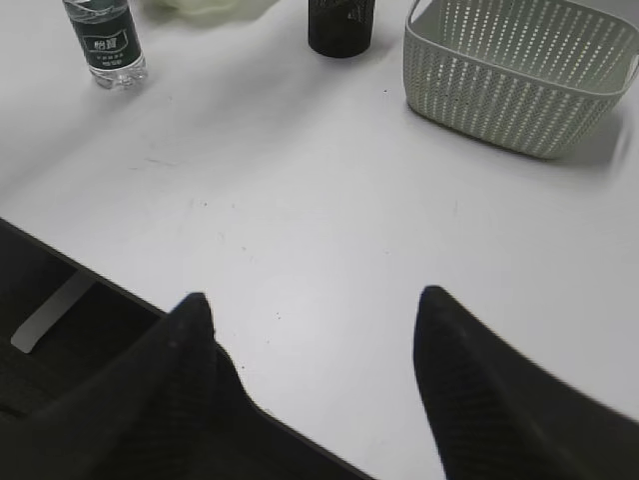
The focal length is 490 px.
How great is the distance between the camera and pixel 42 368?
109.7 centimetres

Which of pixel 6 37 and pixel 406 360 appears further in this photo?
pixel 6 37

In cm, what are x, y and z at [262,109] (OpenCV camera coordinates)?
(-6.3, -11.8, 51.9)

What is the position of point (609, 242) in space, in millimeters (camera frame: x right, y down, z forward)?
(243, 18, 418)

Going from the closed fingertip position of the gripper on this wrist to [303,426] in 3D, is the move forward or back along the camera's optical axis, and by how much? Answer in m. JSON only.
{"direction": "forward", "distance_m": 0.200}

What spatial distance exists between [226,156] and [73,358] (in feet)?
2.864

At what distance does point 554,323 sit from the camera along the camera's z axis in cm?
36.9

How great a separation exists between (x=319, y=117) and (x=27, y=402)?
0.960 meters

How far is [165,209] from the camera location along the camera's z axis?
432mm

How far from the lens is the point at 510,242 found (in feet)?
1.364

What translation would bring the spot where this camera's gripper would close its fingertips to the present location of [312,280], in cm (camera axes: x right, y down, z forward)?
(-0.7, 2.2, 26.8)

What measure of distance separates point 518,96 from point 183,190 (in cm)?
30.8

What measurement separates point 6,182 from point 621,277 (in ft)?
1.756

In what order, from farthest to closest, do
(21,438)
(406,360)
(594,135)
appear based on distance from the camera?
(594,135), (406,360), (21,438)

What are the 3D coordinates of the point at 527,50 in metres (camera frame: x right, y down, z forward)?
(0.226, -0.187, 0.543)

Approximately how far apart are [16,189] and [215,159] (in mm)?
177

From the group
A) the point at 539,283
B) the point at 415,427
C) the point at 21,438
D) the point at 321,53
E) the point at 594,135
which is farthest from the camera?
the point at 321,53

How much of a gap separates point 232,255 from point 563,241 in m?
0.279

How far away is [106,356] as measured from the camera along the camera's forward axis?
1116 mm

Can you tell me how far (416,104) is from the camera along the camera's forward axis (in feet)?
1.661

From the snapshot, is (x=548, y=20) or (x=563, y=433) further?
(x=548, y=20)

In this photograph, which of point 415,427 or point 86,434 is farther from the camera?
point 415,427

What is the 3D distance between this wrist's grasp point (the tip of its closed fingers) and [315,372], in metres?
0.236

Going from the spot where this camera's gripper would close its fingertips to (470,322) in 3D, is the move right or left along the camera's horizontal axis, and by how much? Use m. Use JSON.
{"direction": "right", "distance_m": 0.031}

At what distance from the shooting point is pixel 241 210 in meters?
0.433

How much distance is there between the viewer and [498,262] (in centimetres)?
40.2

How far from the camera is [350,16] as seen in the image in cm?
54.9
